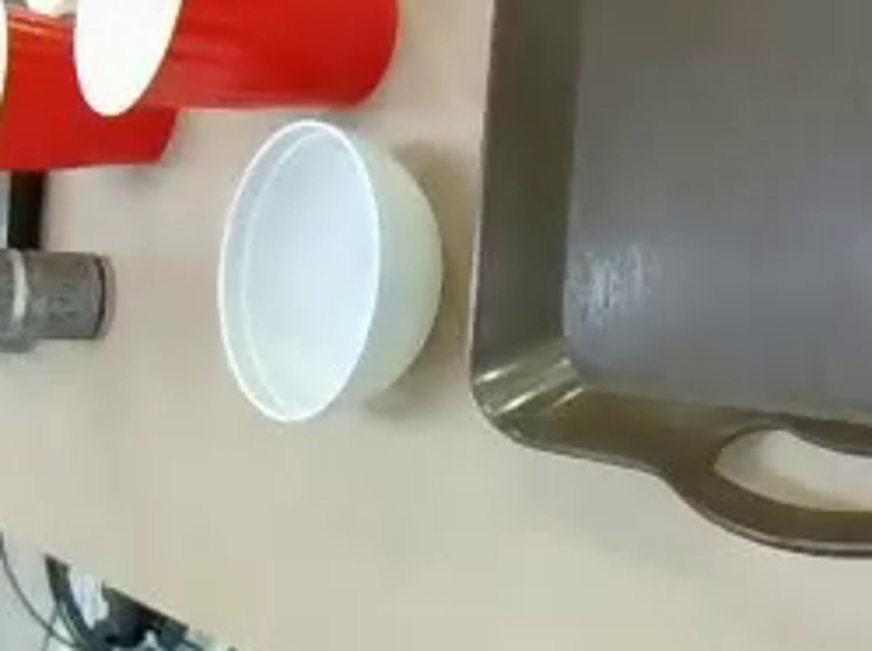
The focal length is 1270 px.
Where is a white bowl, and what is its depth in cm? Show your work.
Pixel: (330, 257)
Edges: (329, 127), (329, 407)
Apparent size = 407 − 127 = 280 px
True size ≈ 10.7 cm
Depth = focal length × true size / apparent size = 1270 × 10.7 / 280 = 48.5 cm
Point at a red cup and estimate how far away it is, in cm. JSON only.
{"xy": [12, 117], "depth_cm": 54.8}
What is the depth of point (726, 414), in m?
0.371
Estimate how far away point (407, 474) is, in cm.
49.2
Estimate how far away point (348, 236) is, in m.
0.482
